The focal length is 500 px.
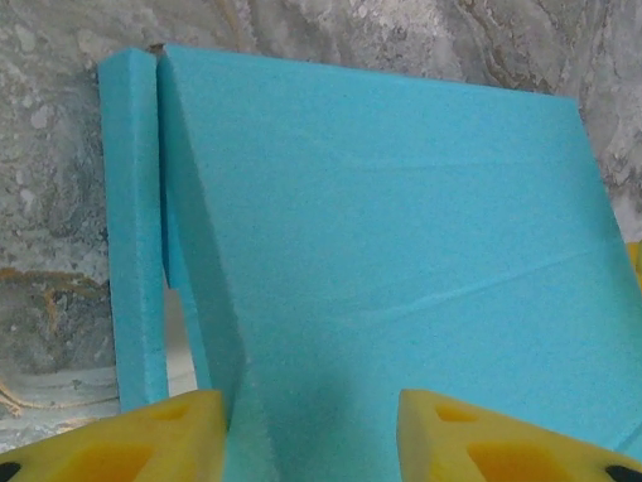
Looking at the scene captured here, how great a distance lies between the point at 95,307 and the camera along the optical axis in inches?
4.91

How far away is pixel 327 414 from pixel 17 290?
0.253ft

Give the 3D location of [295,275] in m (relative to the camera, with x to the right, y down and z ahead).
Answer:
(-0.005, 0.007, 0.100)

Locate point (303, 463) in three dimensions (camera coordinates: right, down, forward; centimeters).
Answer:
(-0.3, 4.0, 8.9)

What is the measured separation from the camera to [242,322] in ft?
0.293

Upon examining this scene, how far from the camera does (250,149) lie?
10.1 cm

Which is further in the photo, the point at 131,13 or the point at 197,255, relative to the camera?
the point at 131,13

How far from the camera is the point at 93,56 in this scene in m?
0.115

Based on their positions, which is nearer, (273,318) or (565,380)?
(273,318)

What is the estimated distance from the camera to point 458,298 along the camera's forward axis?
13.0cm

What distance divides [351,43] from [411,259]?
0.283ft

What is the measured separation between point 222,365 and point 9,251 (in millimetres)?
59

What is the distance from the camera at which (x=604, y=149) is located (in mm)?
329

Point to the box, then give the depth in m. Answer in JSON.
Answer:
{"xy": [399, 255], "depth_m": 0.120}

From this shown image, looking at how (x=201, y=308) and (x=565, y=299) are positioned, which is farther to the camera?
(x=565, y=299)

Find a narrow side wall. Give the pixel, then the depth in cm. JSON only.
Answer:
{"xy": [135, 244], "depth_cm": 10.5}

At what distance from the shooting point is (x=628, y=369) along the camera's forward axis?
7.26 inches

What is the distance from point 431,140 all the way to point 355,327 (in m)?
0.064

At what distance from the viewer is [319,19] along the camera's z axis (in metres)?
0.157
